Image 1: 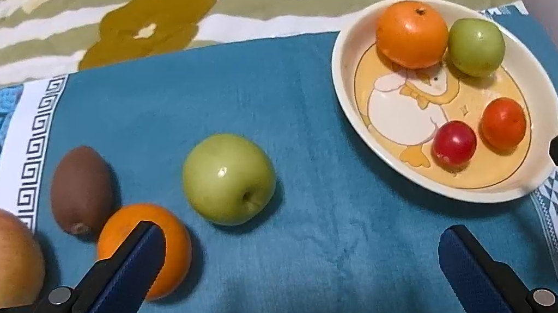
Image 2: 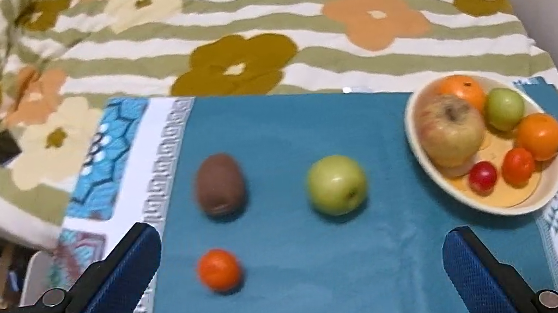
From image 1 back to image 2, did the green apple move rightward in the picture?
yes

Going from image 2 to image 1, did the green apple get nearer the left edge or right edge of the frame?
left edge

